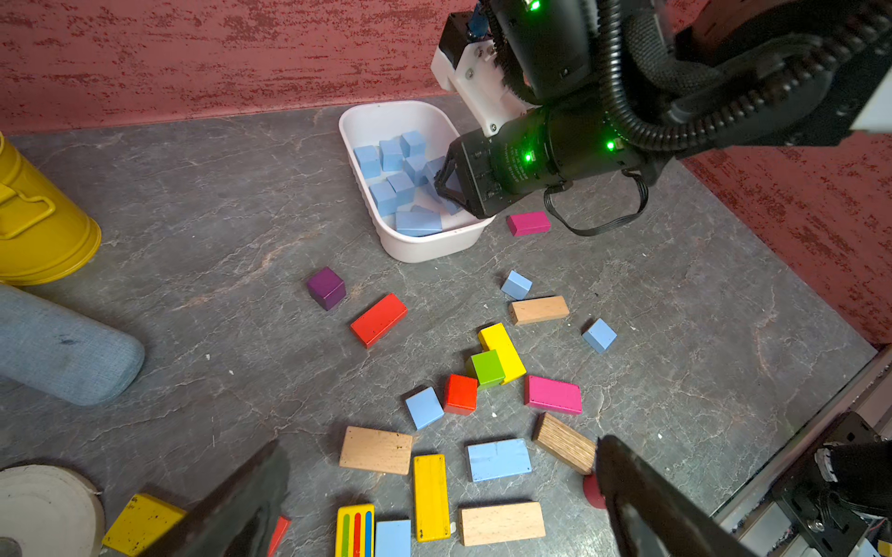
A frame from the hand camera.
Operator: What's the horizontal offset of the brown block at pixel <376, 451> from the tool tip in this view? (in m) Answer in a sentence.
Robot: The side-to-side move that centers the gripper on the brown block at pixel <376, 451> is 0.057 metres to the left.
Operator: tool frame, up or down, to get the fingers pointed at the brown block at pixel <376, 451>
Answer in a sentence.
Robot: In the gripper frame, the vertical direction toward the brown block at pixel <376, 451> is down.
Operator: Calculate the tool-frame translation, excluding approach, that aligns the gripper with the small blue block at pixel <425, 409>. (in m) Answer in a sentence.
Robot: Aligning the claw with the small blue block at pixel <425, 409> in the end effector's frame takes 0.017 metres to the left and 0.163 metres down.
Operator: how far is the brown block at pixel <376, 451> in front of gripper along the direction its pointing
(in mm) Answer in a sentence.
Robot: The gripper's remaining advance to be level with the brown block at pixel <376, 451> is 117 millimetres.
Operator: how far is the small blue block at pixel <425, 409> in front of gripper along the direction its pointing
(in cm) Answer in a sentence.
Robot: The approach-axis offset between the TCP and the small blue block at pixel <425, 409> is 16.0 centimetres.
